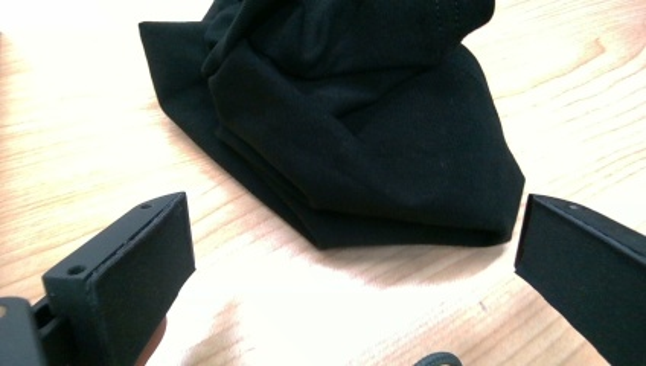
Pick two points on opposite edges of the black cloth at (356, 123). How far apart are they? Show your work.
Physical size ≈ 13.9 cm
Edge pixels: (175, 123), (498, 123)
Apparent size = 498 − 175 = 323 px
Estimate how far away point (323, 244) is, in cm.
11.6
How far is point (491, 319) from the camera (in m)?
0.11
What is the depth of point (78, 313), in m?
0.05
